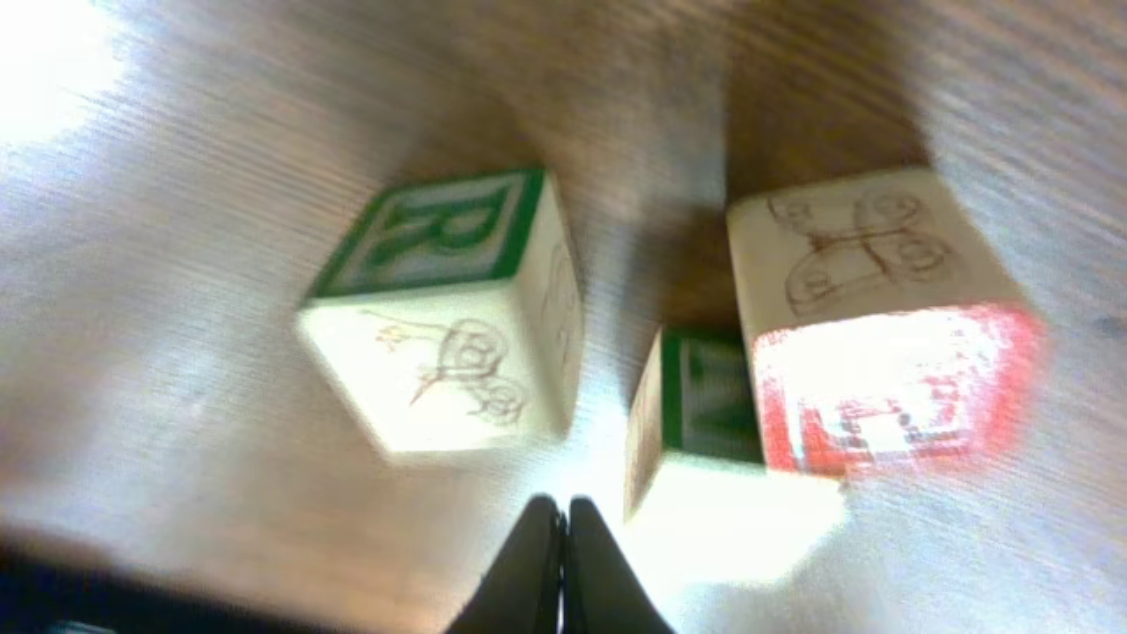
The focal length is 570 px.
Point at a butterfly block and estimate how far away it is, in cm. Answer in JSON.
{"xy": [441, 317], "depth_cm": 6.9}
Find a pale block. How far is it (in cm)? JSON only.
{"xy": [729, 522], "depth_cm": 9.2}
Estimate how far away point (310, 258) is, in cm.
10.4
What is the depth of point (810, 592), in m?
0.168
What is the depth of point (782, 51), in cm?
7.2
